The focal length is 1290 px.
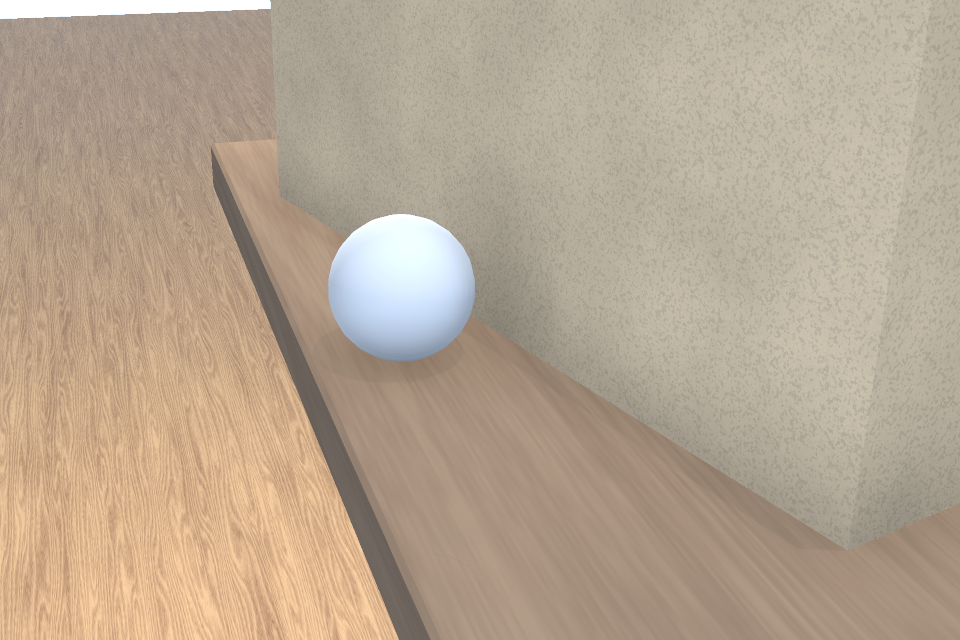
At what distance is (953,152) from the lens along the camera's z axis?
1.141 ft

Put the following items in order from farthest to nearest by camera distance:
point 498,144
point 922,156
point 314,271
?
point 314,271 > point 498,144 > point 922,156

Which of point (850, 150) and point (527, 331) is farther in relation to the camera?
point (527, 331)

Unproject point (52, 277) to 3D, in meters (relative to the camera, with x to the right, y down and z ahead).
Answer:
(-0.789, -0.078, 2.375)

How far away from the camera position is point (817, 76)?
1.174 feet

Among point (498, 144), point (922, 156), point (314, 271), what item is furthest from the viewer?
point (314, 271)

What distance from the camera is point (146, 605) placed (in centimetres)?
145.9

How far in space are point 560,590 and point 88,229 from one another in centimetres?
241.3

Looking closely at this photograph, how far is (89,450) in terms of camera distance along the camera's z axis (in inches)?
70.21

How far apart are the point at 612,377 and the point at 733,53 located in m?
0.14

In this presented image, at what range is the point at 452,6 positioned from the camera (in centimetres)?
50.9

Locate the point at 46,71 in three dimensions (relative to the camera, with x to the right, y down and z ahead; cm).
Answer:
(-132.4, -75.9, 393.1)

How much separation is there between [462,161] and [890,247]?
0.22 meters

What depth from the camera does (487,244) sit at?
523 millimetres

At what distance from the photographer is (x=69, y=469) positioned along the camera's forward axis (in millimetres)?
1735

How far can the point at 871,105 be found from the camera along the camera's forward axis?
13.55 inches

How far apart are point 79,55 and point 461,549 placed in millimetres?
4085

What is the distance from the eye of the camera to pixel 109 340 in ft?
6.96

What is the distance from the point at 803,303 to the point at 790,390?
2.9 centimetres

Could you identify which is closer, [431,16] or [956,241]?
[956,241]

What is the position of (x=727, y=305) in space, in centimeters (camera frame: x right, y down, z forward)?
(7.9, -0.5, 40.9)

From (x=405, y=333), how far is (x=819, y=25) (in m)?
0.19
